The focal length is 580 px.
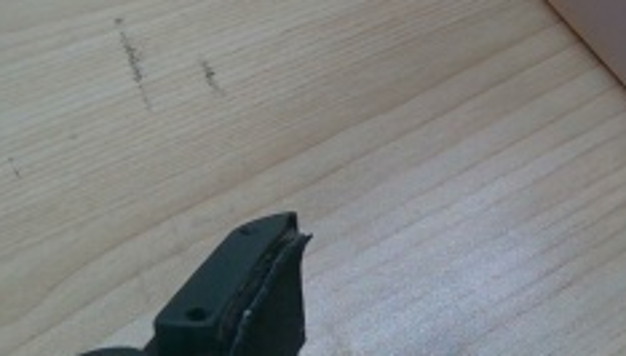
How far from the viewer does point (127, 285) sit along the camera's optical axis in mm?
166

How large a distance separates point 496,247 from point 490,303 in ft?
0.053

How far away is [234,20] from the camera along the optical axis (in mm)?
206

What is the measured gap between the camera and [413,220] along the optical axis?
0.160 meters

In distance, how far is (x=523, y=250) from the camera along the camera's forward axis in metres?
0.150

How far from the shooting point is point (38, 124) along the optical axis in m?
0.198

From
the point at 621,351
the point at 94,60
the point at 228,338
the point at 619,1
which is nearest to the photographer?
the point at 228,338

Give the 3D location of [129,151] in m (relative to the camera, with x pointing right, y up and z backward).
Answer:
(-0.054, 0.008, -0.187)

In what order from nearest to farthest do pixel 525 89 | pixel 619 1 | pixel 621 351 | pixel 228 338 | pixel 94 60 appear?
pixel 228 338, pixel 621 351, pixel 619 1, pixel 525 89, pixel 94 60

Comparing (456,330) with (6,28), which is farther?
(6,28)

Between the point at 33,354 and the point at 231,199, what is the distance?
2.51 inches

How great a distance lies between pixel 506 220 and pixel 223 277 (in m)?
0.098

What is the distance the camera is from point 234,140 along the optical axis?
18.3 centimetres

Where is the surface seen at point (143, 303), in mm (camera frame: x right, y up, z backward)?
(-44, -34, -162)

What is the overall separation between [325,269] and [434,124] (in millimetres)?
55

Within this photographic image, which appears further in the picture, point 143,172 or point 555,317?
point 143,172

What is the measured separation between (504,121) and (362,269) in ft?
0.205

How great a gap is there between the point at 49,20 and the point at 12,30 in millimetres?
12

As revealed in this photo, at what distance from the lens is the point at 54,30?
8.51 inches

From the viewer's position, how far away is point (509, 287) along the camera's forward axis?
0.146 m

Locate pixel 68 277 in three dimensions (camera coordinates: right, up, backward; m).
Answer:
(-0.065, -0.027, -0.170)

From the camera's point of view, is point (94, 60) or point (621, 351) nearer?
point (621, 351)

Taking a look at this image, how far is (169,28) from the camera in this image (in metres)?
0.209
